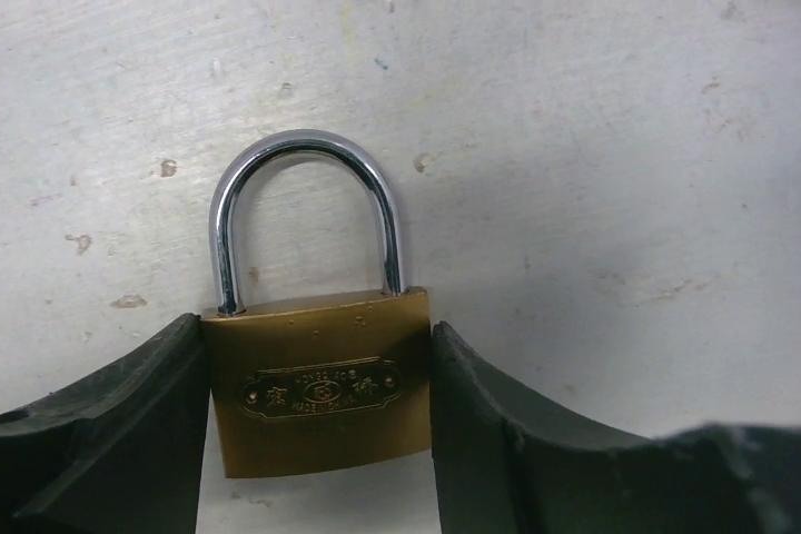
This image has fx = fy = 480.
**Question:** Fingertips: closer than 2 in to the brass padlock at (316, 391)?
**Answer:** yes

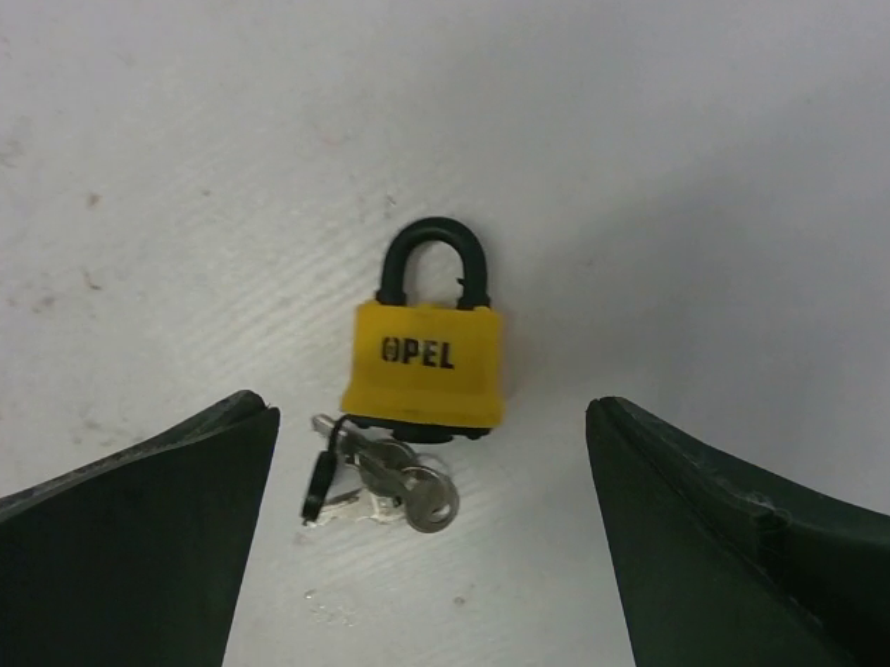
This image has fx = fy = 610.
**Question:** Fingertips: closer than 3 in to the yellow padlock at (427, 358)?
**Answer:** yes

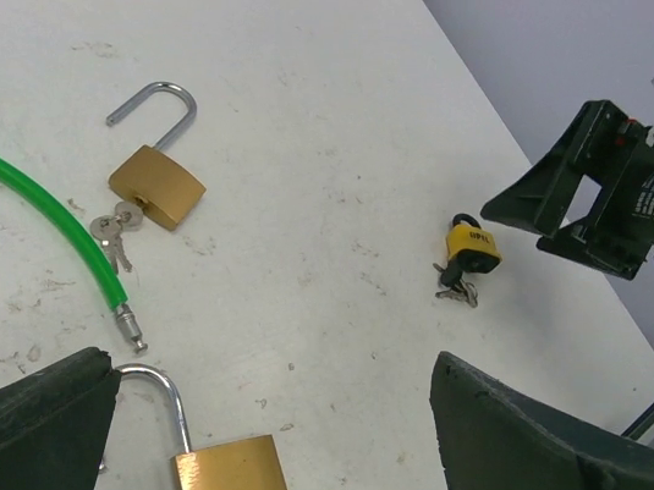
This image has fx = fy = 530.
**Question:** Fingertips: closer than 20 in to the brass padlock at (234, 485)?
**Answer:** yes

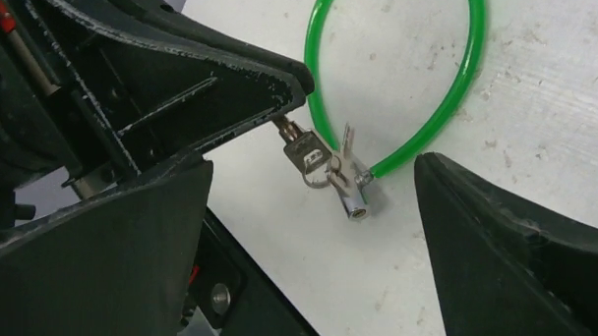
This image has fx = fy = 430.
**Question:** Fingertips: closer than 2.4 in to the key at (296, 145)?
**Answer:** yes

